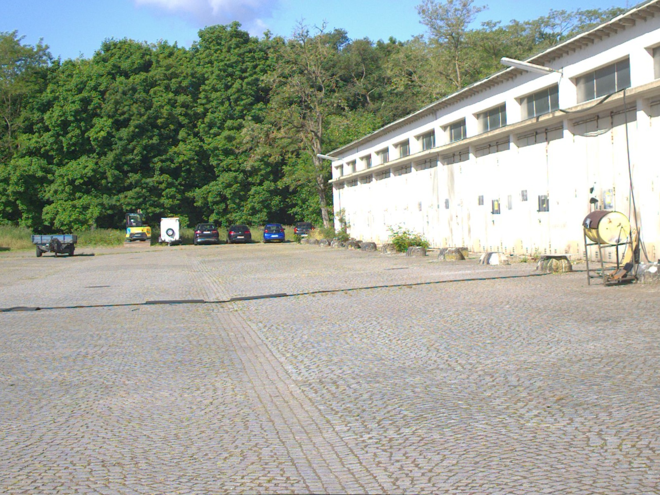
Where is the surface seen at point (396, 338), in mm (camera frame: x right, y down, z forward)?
(846, 1156, 18045)

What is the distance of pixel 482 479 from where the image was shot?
8144mm

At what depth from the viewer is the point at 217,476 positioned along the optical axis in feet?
28.0

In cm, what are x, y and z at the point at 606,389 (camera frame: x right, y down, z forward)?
(229, 117, 1172)

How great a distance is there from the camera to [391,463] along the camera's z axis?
8781 mm

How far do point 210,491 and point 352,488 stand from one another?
2.68 ft

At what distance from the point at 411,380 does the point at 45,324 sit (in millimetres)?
11254

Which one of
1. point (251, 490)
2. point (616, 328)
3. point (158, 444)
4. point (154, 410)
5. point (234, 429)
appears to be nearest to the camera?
point (251, 490)

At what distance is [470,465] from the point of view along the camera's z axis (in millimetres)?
8532

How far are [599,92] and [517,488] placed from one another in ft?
95.6

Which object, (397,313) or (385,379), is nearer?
(385,379)

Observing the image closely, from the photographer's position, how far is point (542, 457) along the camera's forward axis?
28.5 feet

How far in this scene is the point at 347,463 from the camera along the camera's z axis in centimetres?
893

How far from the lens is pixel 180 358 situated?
1634 centimetres

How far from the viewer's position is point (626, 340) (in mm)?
15594

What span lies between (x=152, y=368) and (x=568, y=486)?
8.10m

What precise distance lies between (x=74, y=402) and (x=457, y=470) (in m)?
4.82

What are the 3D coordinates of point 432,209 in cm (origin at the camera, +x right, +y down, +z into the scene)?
(440, -163, 6108)

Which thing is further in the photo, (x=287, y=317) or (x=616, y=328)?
(x=287, y=317)

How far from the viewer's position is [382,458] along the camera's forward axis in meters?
9.11

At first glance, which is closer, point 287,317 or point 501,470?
point 501,470

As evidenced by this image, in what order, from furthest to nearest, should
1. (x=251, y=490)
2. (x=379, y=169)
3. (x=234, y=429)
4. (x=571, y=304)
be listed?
(x=379, y=169), (x=571, y=304), (x=234, y=429), (x=251, y=490)

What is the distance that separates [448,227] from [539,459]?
48602 millimetres
